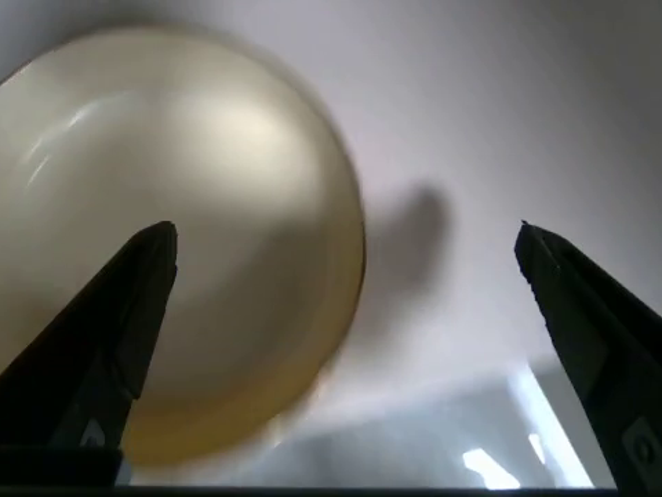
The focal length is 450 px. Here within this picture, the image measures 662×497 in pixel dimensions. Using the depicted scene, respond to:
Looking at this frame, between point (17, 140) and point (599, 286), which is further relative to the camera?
point (17, 140)

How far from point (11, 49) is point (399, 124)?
0.529 ft

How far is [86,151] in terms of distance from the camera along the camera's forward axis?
6.13 inches

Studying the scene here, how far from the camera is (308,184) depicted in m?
0.162

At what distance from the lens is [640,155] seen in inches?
6.26

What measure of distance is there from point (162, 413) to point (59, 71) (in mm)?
119

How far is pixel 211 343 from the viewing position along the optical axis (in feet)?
0.512

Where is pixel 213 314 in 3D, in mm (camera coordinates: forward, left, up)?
(157, 42, -23)

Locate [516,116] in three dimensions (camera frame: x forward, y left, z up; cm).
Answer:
(16.4, -6.7, 4.8)

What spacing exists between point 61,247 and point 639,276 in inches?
7.98

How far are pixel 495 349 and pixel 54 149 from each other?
0.169 metres

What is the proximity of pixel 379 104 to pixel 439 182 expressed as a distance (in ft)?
0.122

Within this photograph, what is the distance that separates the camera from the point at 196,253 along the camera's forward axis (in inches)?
6.25

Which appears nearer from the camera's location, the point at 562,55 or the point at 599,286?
the point at 599,286

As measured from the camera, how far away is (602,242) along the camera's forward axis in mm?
156

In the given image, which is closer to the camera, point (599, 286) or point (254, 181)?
point (599, 286)

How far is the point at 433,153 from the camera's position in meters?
0.163

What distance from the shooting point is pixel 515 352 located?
154 mm

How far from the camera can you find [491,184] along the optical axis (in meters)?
0.161

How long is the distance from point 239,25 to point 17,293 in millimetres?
130

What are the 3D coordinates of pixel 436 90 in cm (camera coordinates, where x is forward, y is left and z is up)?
(16.7, -3.9, 5.9)
